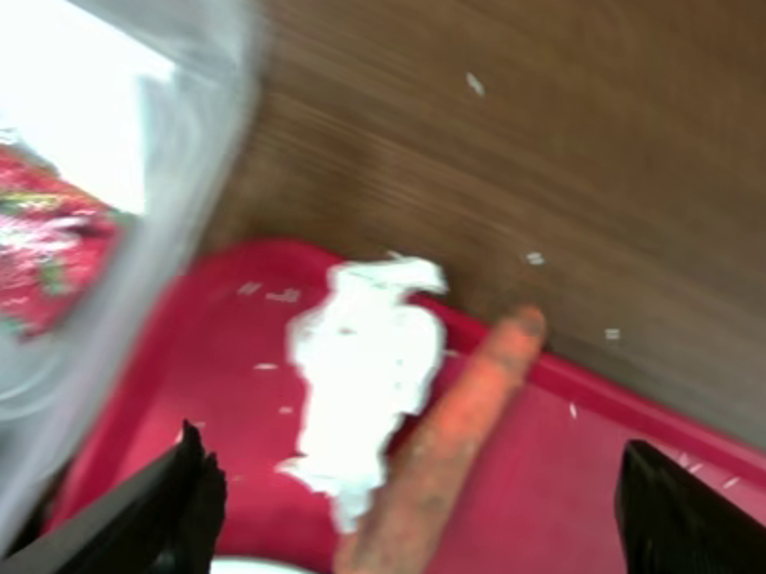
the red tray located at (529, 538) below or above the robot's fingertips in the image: Below
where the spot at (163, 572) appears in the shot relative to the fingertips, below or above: Below
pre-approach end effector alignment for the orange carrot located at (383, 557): Left 0.5 inches and down 5.0 inches
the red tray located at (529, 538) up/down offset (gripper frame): Down 6.3 inches
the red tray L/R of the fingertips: Right
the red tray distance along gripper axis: 4.6 inches
